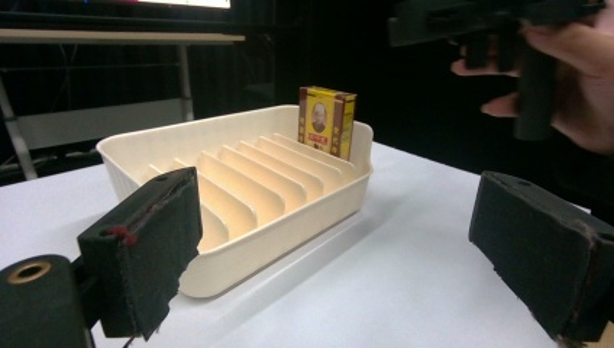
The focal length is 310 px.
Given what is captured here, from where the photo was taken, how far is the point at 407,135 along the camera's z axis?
880 millimetres

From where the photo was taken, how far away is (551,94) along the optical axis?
0.772 feet

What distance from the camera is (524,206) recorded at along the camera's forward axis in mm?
76

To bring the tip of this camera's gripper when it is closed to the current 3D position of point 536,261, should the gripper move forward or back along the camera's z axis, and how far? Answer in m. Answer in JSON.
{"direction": "back", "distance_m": 0.040}

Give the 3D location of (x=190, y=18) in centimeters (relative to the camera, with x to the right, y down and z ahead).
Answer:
(-61.3, -82.7, 165.9)

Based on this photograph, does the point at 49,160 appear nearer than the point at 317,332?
No

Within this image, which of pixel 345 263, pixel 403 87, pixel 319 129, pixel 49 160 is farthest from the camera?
pixel 49 160

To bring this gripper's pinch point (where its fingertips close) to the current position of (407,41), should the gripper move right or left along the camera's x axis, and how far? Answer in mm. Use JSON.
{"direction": "right", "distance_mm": 53}

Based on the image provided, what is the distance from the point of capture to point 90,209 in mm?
327

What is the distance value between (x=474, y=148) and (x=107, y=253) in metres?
0.787

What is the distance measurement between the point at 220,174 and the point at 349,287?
15.4 centimetres

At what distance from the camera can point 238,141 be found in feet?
1.156

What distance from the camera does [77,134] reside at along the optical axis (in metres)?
1.539

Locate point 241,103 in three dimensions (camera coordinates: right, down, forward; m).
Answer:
(-0.522, -0.566, 2.541)

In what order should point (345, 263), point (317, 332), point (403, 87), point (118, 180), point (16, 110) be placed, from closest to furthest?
point (317, 332) < point (118, 180) < point (345, 263) < point (403, 87) < point (16, 110)

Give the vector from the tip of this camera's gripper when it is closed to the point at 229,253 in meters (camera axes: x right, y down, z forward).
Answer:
(-0.063, 0.048, 0.102)

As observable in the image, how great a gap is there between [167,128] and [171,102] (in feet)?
5.364

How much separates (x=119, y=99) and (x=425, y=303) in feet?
6.412

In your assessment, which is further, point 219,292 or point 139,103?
point 139,103

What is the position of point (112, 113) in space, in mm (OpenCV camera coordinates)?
(-995, -307, 1603)

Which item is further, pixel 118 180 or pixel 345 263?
pixel 345 263

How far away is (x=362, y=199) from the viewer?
1.108 ft

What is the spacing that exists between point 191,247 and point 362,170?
270 millimetres

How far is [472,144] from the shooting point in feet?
2.361

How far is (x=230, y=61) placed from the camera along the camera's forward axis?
2.368 meters

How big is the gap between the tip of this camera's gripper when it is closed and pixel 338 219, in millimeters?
211

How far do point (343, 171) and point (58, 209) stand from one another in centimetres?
29.9
